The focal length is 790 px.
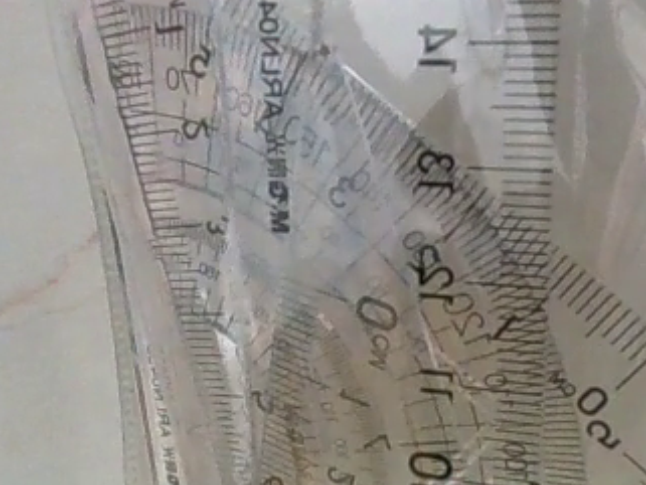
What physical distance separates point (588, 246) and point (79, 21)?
7.1 cm

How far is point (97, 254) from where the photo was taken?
0.116 meters

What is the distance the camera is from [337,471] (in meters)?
0.076

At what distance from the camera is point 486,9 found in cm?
8.6

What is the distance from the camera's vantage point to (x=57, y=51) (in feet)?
0.362

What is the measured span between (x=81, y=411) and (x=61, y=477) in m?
0.012

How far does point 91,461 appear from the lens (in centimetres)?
12.4

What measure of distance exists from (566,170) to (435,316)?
0.033 metres

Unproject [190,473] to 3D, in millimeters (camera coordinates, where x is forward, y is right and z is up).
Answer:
(108, -18, -31)

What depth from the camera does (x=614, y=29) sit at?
9.2cm

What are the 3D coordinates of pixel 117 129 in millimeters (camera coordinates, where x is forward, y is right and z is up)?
(106, -26, 14)

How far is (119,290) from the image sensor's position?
0.116 metres

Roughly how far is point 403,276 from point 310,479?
2.2cm

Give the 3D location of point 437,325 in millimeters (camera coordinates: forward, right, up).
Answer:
(73, 11, -8)

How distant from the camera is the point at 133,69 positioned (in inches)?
4.01

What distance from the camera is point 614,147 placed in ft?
0.308

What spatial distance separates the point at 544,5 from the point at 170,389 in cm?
6.8

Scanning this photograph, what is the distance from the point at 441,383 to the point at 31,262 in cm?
7.0
